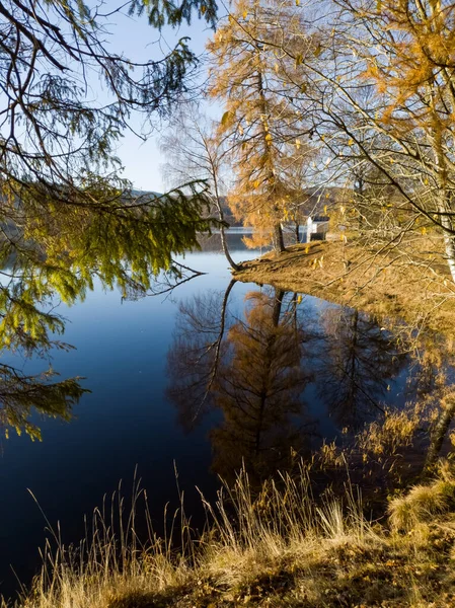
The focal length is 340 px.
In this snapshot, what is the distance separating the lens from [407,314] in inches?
447

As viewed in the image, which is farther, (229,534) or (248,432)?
(248,432)

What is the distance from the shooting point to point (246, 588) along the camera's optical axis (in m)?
2.33

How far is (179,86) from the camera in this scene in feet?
13.1

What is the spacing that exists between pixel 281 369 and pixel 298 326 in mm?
3950

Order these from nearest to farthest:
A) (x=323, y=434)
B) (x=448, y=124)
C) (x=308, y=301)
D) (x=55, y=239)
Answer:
(x=448, y=124)
(x=55, y=239)
(x=323, y=434)
(x=308, y=301)

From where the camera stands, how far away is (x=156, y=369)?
8.90 m

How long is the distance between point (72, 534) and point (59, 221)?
141 inches

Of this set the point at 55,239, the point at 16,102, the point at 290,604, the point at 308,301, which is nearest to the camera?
the point at 290,604

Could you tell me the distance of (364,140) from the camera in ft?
12.3

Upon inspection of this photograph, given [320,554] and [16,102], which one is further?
[16,102]

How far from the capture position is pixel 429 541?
8.43 feet

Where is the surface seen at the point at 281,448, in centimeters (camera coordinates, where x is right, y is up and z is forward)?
(86, -230, 543)

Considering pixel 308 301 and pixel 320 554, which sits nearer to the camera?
pixel 320 554

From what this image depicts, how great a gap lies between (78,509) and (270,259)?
53.7 feet

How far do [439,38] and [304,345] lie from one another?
8.88 m

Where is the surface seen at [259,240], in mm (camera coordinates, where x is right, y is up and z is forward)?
(1782, 3480, 18719)

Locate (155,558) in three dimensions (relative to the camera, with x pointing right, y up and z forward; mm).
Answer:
(-646, -2288, 3059)

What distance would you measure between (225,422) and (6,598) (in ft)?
12.5

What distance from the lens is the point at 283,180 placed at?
14.4 m

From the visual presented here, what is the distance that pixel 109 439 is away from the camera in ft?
18.9

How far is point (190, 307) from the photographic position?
15.4m

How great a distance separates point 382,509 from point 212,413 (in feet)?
11.7
